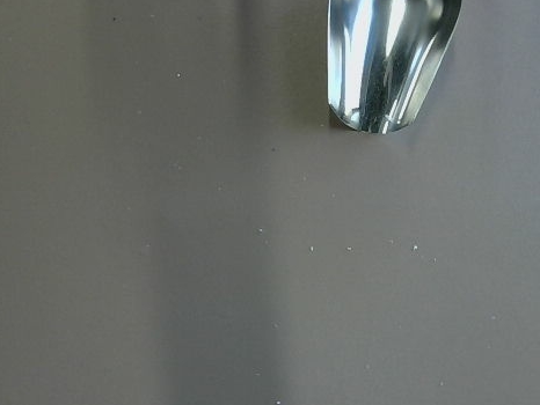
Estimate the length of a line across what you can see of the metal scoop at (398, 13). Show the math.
Real size ≈ 9.4 cm
Edge pixels: (329, 13), (458, 13)
Apparent size = 458 − 329 = 129 px
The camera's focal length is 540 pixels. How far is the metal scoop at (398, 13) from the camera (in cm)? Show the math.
Distance = focal length × real size / apparent size = 540 × 9.4 / 129 = 39.3 cm
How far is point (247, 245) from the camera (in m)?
0.418
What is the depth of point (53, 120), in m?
0.427
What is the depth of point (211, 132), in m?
0.424
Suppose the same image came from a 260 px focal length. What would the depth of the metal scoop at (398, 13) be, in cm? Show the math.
Distance = focal length × real size / apparent size = 260 × 9.4 / 129 = 18.9 cm
